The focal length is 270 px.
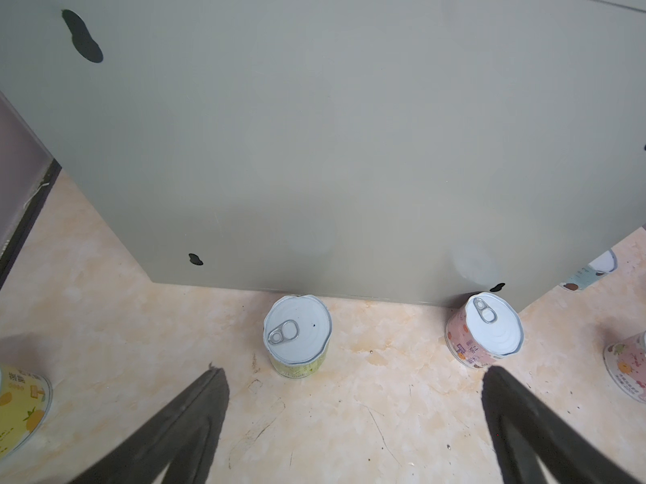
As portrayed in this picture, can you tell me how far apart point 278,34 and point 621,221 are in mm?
333

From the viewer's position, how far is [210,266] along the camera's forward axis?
1.136 ft

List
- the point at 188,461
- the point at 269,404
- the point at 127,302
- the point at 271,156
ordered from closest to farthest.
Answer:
the point at 188,461 → the point at 271,156 → the point at 269,404 → the point at 127,302

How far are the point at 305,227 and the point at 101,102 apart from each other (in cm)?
16.9

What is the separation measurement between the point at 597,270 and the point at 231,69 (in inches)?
21.16

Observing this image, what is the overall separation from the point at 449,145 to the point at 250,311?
0.306 m

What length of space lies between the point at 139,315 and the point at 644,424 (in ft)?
2.155

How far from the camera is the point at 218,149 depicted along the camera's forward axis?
21.2 centimetres

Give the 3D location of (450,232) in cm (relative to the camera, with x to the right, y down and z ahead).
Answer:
(13.0, -0.9, 26.1)

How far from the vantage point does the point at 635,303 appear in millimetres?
412

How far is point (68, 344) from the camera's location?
346mm

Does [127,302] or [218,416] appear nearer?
[218,416]

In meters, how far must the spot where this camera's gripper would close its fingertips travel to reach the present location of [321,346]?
0.210

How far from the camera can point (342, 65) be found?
15.6 centimetres

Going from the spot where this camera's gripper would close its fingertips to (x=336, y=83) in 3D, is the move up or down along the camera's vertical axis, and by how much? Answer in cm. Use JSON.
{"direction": "up", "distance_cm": 13.9}

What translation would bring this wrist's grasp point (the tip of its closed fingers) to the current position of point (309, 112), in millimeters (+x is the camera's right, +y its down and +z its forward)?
(-18, -129, 85)

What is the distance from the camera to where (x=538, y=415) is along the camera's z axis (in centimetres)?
6.6

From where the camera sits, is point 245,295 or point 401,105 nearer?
point 401,105

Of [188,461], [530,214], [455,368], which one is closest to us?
[188,461]

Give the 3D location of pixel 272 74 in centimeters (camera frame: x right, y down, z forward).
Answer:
(-3.0, -9.6, 16.5)

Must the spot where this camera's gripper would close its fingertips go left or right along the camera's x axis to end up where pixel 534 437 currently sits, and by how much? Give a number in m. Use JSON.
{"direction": "right", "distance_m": 0.045}

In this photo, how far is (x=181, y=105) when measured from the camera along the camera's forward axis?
18.7 cm

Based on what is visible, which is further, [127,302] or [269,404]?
[127,302]

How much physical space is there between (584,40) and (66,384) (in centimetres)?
51.7

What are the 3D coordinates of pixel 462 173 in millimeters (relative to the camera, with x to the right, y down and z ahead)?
(113, -52, 205)

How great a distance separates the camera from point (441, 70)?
15.1 cm

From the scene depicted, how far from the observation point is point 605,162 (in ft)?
0.603
